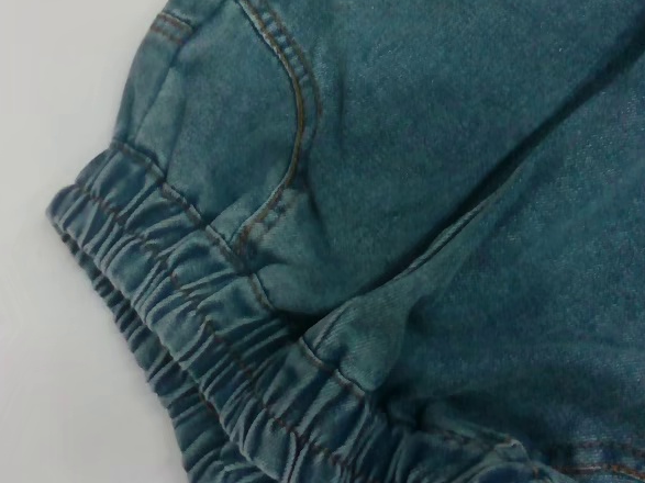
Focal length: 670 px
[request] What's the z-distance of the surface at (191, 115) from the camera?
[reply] About 27.0 cm
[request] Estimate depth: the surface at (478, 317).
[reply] About 24.2 cm
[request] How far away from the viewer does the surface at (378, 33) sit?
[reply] About 27.1 cm
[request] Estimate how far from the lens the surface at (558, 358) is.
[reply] About 23.9 cm
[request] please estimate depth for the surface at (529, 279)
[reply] About 24.2 cm
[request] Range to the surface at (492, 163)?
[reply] About 25.6 cm
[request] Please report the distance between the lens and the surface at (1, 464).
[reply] About 25.9 cm
